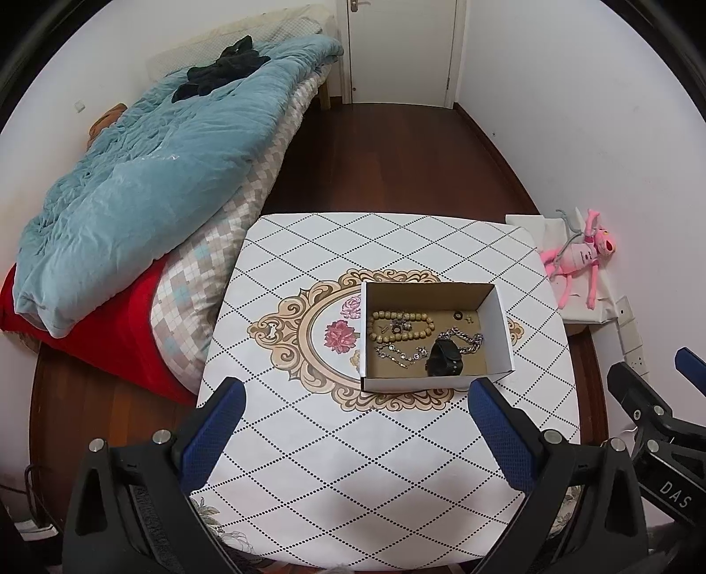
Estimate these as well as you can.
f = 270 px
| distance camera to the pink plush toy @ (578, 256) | 25.4 in |
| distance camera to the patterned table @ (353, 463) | 11.2 in |
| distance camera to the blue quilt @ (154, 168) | 13.6 in |
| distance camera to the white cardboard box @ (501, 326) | 11.8 in |
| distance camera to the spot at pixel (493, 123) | 49.2 in |
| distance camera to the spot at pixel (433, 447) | 11.4 in |
